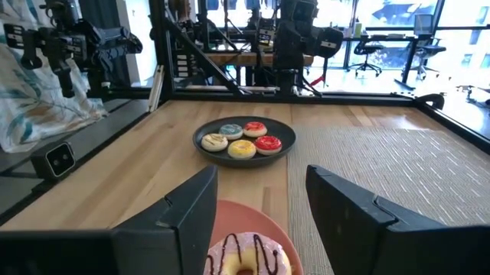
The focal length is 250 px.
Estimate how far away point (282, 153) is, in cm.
41.6
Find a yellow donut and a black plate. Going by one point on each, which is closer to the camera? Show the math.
Yellow donut: at (242, 150), depth ~ 42.9 cm
Black plate: at (279, 130), depth ~ 51.2 cm
Depths: 42.9 < 51.2
Answer: yellow donut
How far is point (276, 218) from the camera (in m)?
0.311
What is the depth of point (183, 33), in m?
0.686
